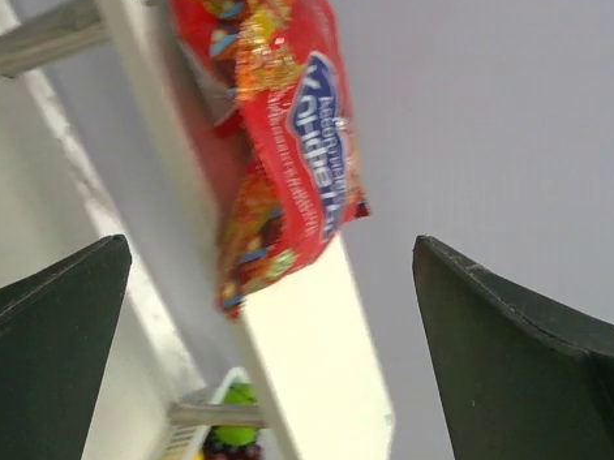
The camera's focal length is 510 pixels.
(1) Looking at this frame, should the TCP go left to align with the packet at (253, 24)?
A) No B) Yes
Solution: B)
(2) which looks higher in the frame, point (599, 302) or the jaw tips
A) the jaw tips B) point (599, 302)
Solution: A)
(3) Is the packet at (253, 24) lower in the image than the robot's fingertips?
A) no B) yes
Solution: A)
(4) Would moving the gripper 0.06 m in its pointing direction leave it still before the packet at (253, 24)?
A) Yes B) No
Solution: A)
